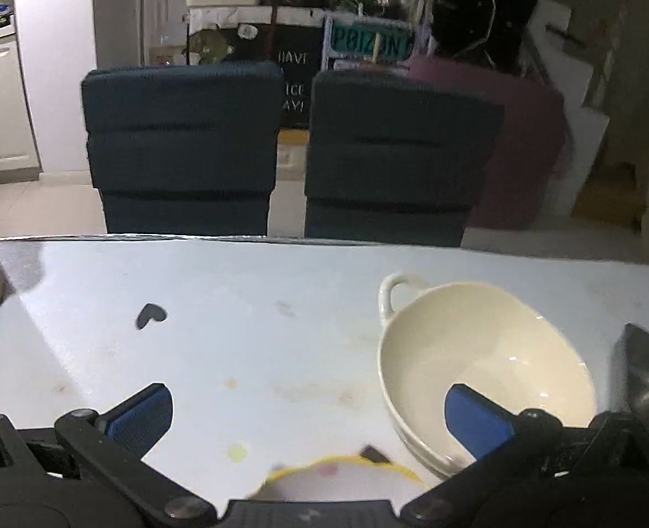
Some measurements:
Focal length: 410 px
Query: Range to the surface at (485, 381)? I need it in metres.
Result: Approximately 0.332 m
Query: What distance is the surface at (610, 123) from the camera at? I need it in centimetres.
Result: Approximately 204.1 cm
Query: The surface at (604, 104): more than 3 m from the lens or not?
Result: Nope
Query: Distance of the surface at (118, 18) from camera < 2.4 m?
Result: Yep
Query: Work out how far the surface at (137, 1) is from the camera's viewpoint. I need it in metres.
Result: Approximately 1.682 m
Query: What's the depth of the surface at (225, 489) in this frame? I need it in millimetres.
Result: Approximately 239 mm
